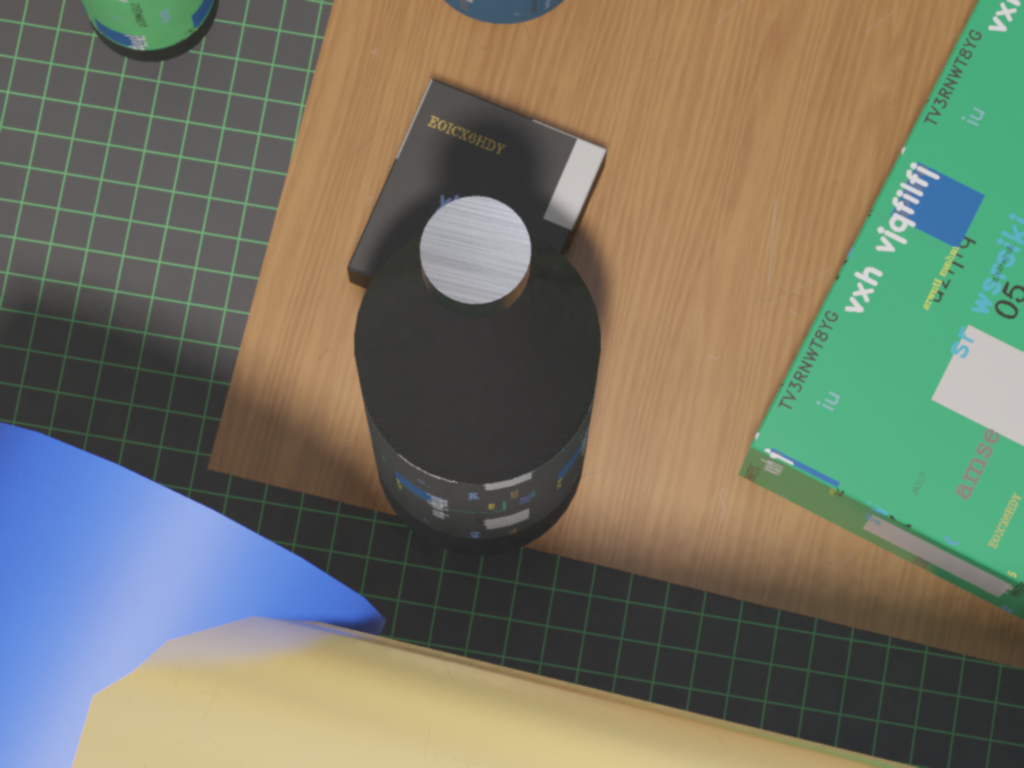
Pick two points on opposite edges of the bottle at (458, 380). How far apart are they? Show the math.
Actual size ≈ 7.3 cm
Edge pixels: (363, 399), (600, 352)
Size in the image = √((600 - 363)² + (399 - 352)²) = 242 px
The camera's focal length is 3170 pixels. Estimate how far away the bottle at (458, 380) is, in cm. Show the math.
Distance from the camera = focal length × actual size / size in the image = 3170 × 7.3 / 242 = 95.6 cm
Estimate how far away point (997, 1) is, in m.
1.129
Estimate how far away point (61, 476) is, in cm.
71.4
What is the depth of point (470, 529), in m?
1.088
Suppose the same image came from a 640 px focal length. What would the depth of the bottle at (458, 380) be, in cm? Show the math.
Distance from the camera = focal length × actual size / size in the image = 640 × 7.3 / 242 = 19.3 cm
